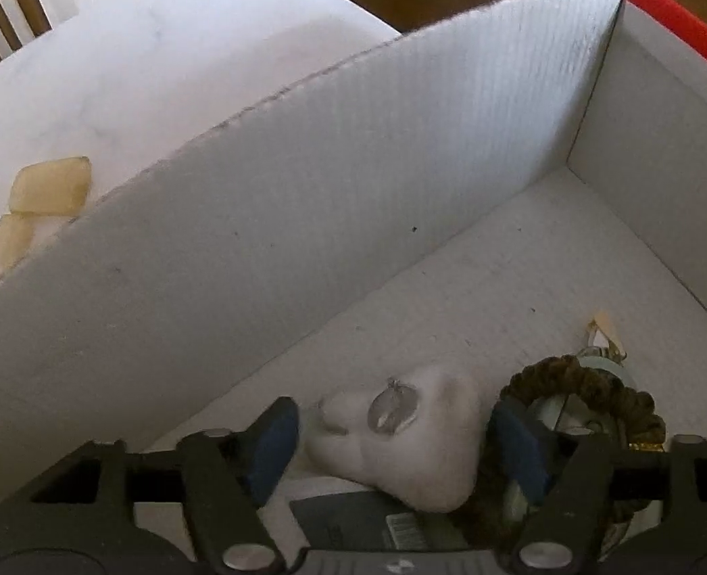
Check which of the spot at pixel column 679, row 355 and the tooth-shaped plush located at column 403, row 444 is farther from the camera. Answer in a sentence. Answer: The spot at pixel column 679, row 355 is the farther one.
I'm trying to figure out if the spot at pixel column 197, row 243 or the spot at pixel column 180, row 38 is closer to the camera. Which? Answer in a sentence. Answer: The spot at pixel column 197, row 243 sits closer.
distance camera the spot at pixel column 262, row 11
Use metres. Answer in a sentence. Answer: It's roughly 0.306 m from the lens.
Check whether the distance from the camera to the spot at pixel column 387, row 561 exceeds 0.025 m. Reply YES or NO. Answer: YES
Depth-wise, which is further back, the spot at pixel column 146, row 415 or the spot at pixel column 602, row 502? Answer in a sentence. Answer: The spot at pixel column 146, row 415 is the farther one.
